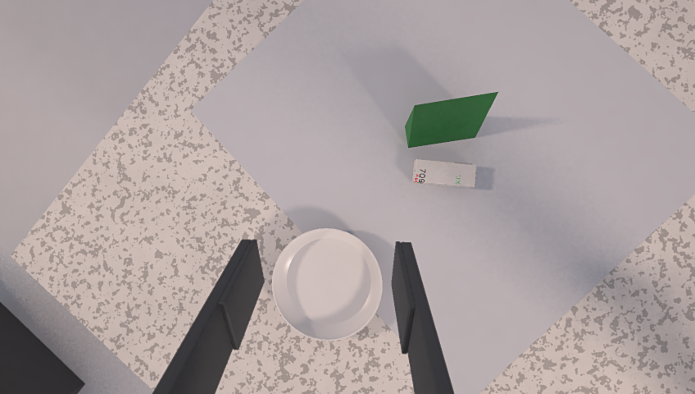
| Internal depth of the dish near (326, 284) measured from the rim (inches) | 0.5 |
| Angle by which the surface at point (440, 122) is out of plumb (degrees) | 22 |
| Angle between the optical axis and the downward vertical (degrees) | 4 |
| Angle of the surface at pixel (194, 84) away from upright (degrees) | 90 |
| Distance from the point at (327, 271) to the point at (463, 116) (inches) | 6.9 |
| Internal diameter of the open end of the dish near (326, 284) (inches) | 3.7 |
